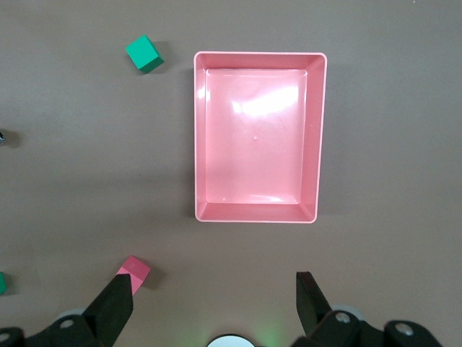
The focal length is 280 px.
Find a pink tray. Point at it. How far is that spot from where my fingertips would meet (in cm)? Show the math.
Where the fingertips would meet: at (214, 276), depth ≈ 16.4 cm
Pink tray: at (257, 217), depth ≈ 57.2 cm
Ahead = object depth − fingertip depth = 57.2 − 16.4 = 40.8 cm
Right of the fingertips ≈ 6.1 cm
Down from the fingertips ≈ 2.7 cm
Distance = √(ahead² + right² + down²) = √(40.8² + 6.1² + 2.7²) = 41.3 cm
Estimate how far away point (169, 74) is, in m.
0.60
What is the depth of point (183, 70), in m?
0.60
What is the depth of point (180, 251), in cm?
67.8
